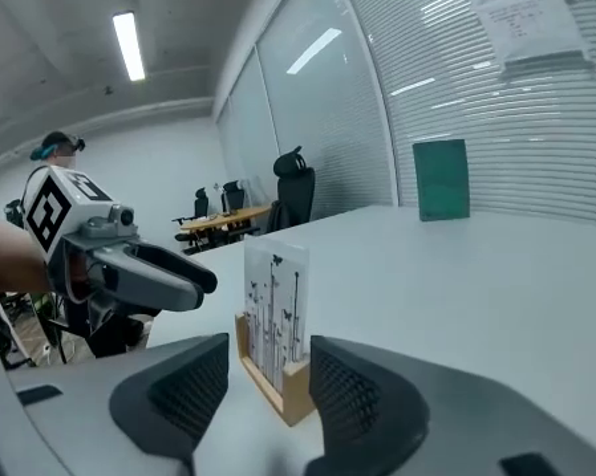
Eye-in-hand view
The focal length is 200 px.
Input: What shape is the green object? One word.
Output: Rectangular
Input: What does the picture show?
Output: It shows a gripper's view of a wooden holder with a decorated panel on a white table in an office.
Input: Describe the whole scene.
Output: A gripper's two dark jaws reach toward a small wooden holder with a clear, patterned panel on a white table. Another gripper with black-and-white markers is on the left, and a green rectangular object stands farther back on the table. Behind are office chairs, a wooden table, a person in a cap and glass partitions with blinds.
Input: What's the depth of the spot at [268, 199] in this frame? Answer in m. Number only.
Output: 2.36
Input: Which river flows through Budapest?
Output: The Danube
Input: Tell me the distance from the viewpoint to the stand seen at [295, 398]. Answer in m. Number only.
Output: 0.13
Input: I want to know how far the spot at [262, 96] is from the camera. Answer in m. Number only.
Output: 1.78
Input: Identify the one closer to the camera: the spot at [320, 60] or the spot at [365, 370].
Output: spot at [365, 370]
